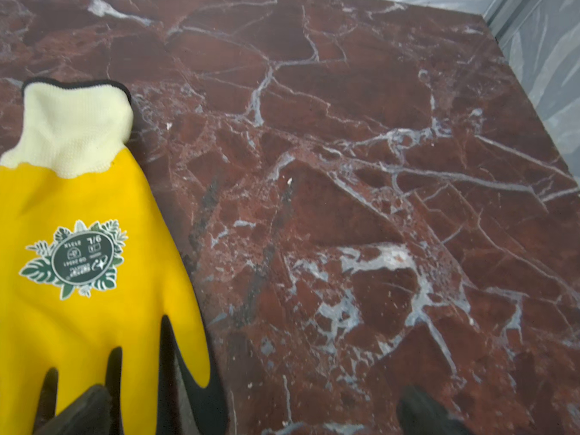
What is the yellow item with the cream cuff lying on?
It is lying on a reddish-brown surface with a marble pattern.
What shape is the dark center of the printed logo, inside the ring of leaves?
The dark center of the logo is roughly oval.
Find the distance between point 480,168 and the camera. In cm, please.
26.9 centimetres or so.
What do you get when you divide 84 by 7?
Dividing 84 by 7 gives 12.
Which lies at a shorter distance from the camera: point 205,276 or the glove seen at 81,286?
The glove seen at 81,286 is closer to the camera.
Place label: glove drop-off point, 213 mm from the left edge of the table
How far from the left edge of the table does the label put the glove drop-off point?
The label puts it 213 mm from the left edge of the table.
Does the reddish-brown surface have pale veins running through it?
Yes, pale veins run across the surface.
